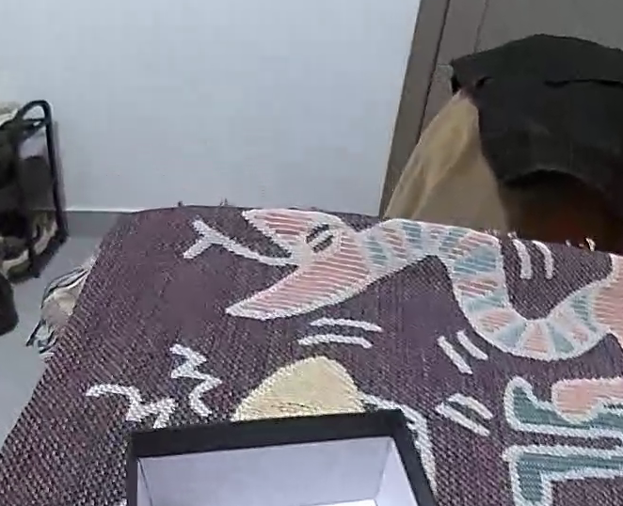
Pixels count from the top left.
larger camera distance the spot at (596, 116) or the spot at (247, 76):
the spot at (247, 76)
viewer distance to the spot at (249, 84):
159 centimetres
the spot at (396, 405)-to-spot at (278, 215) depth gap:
11 centimetres
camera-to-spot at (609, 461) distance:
27 centimetres
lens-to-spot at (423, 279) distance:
39 centimetres
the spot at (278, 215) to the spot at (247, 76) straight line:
128 centimetres
